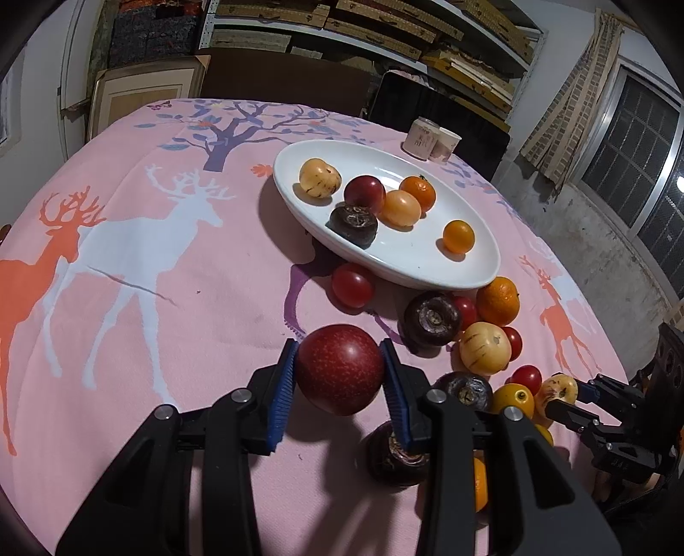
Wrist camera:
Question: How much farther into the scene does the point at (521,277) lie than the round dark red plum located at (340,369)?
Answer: About 8.0 inches.

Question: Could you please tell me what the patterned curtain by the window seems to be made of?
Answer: Fabric.

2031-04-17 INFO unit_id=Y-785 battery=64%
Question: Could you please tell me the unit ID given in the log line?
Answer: The unit ID is Y-785.

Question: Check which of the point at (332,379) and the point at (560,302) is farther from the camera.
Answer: Looks like the point at (560,302).

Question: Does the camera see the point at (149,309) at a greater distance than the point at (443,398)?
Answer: yes

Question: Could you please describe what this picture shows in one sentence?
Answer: A black gripper holds a round dark red fruit above a table with a pink patterned cloth, where more fruit sits on and around a white plate.

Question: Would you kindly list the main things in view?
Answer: Gripper, assorted fruit, plate, tablecloth, paper cups, shelves, curtain, window.

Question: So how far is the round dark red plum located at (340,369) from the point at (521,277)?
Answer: Estimated: 12.8 inches.

